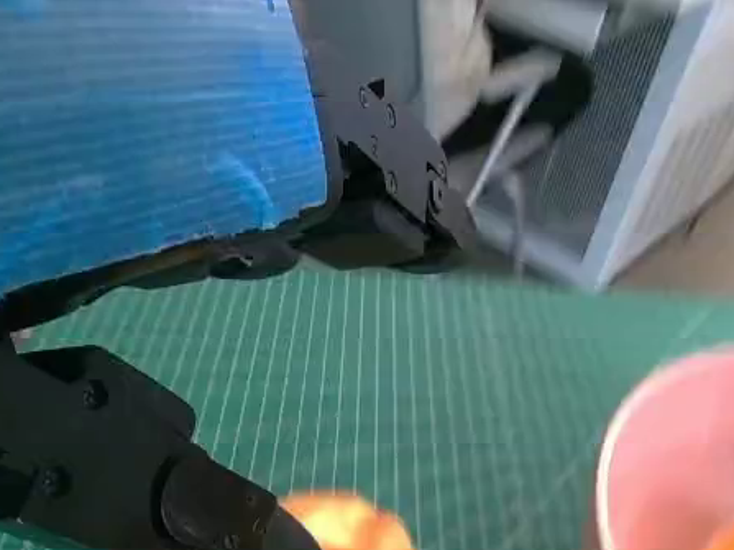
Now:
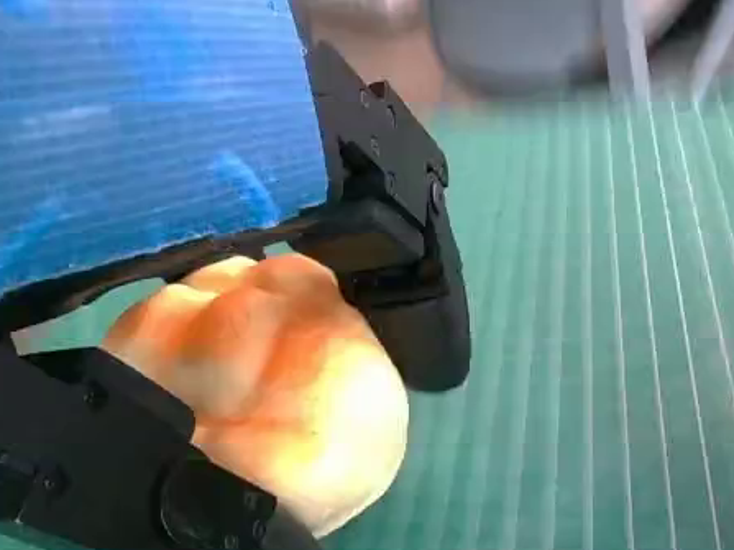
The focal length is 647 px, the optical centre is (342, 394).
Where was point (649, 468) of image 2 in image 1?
[476, 547]
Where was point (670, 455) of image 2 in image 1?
[489, 536]
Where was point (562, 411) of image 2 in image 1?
[417, 501]
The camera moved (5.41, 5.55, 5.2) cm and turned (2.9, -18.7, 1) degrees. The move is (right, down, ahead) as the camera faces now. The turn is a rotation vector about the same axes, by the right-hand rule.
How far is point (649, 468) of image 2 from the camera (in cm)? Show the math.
In image 1: (476, 547)
Lens distortion: small
Corrected for the turn = (476, 547) rotated by (-2.9, 18.7, -1) degrees = (729, 601)
Shift in y = 601 - 468 = 133 px
Pixels from centre = 601 - 394 = 207 px
Depth = (focal length * move down - pixels from centre * move ahead) / shift = (647 * 5.55 - 207 * 5.2) / 133 = (3590.85 - 1076.4) / 133 = 2514.45 / 133 = 18.9 cm
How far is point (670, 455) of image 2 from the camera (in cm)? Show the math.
In image 1: (489, 536)
Lens distortion: small
Corrected for the turn = (489, 536) rotated by (-2.9, 18.7, -1) degrees = (746, 589)
Shift in y = 589 - 455 = 134 px
Pixels from centre = 589 - 394 = 195 px
Depth = (focal length * move down - pixels from centre * move ahead) / shift = (647 * 5.55 - 195 * 5.2) / 134 = (3590.85 - 1014) / 134 = 2576.85 / 134 = 19.2 cm
